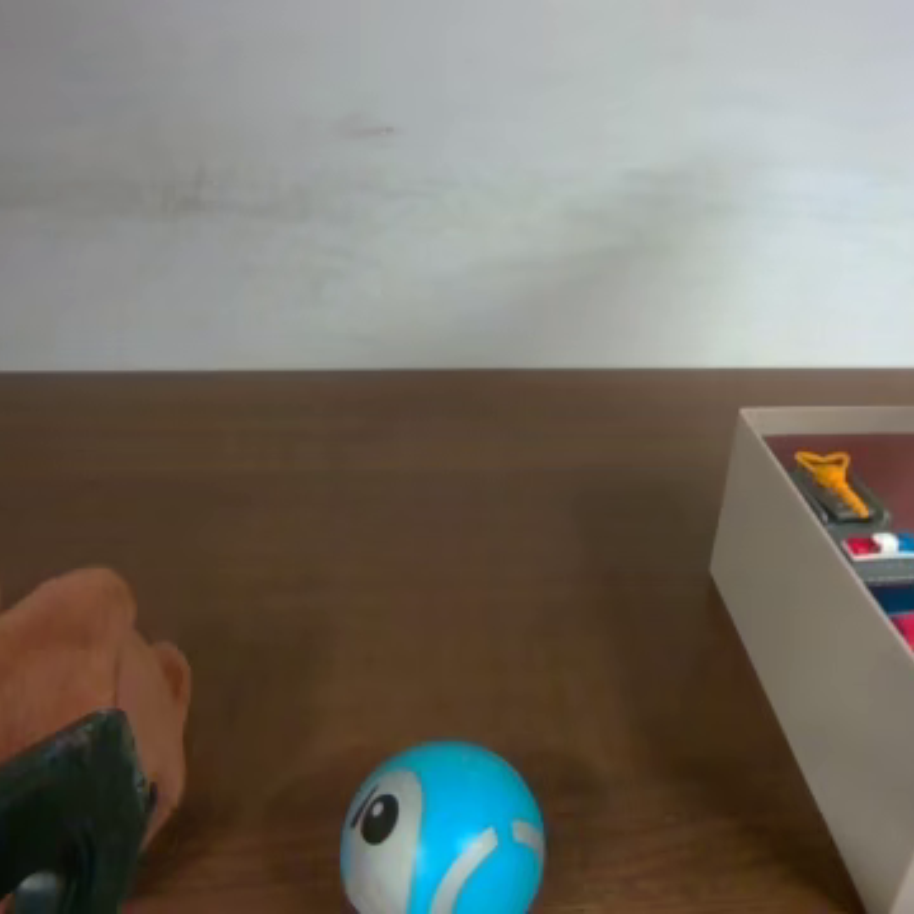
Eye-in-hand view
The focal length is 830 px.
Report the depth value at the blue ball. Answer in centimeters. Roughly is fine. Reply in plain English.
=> The z-distance from the camera to the blue ball is 22 cm.
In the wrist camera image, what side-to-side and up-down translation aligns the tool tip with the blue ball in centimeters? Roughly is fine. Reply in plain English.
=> The end effector points straight at the blue ball after shifting 3 cm to the left and 11 cm down.
